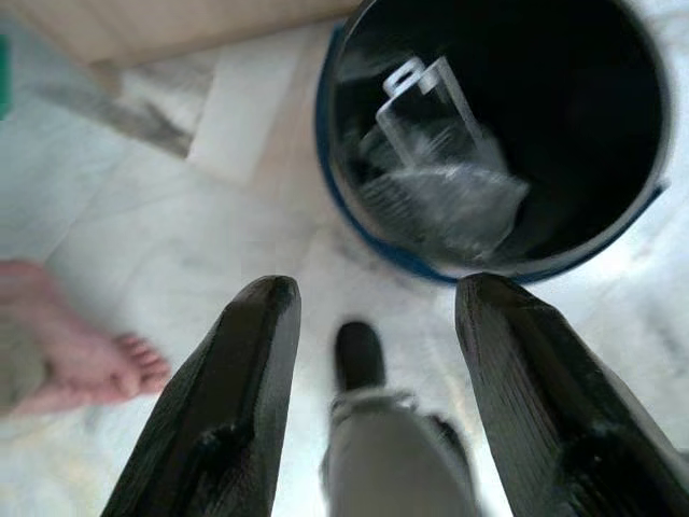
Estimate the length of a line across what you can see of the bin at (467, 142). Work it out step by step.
Actual size: about 29.6 cm
Opposite edges: (317, 142), (669, 142)
Apparent size = 669 - 317 = 352 px
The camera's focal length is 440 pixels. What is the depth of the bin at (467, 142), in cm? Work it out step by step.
Distance from the camera = focal length * actual size / apparent size = 440 * 29.6 / 352 = 37.0 cm
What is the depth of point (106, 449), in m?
0.606
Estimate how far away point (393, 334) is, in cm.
61.2
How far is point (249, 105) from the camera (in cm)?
68.1
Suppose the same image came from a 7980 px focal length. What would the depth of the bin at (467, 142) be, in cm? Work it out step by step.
Distance from the camera = focal length * actual size / apparent size = 7980 * 29.6 / 352 = 671.0 cm
